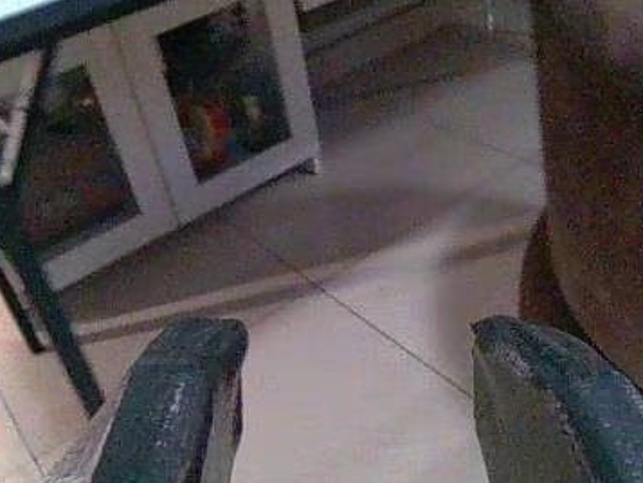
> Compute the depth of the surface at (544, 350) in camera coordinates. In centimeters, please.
It's about 8.3cm away.
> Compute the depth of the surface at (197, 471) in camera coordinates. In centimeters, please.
It's about 6.6cm away.
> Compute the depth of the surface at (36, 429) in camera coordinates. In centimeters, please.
It's about 109.0cm away.
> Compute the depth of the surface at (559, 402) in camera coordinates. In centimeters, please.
It's about 7.3cm away.
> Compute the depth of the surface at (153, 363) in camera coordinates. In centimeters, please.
It's about 7.9cm away.
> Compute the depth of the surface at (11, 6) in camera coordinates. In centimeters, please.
It's about 49.6cm away.
